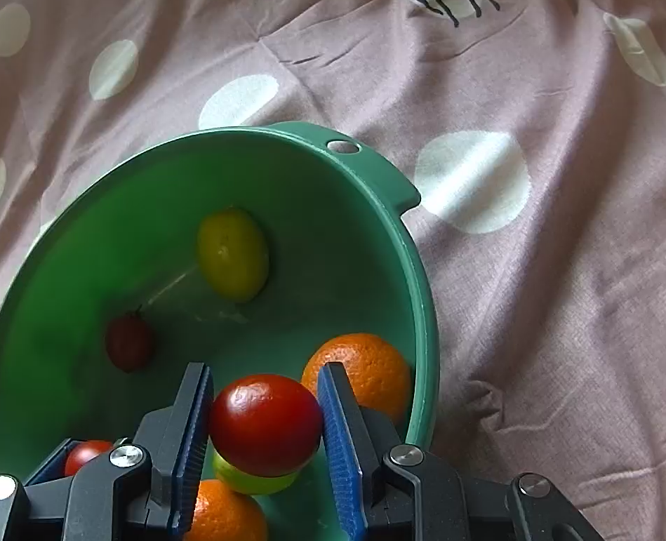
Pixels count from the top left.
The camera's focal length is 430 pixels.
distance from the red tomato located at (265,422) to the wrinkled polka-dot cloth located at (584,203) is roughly eighteen centimetres
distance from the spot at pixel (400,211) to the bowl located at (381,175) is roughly two centimetres
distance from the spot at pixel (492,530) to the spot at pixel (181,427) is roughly seven centimetres
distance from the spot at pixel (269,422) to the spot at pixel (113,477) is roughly four centimetres
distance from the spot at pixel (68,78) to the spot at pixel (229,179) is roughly thirty-three centimetres
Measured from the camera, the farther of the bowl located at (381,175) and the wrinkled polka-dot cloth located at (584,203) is the wrinkled polka-dot cloth.
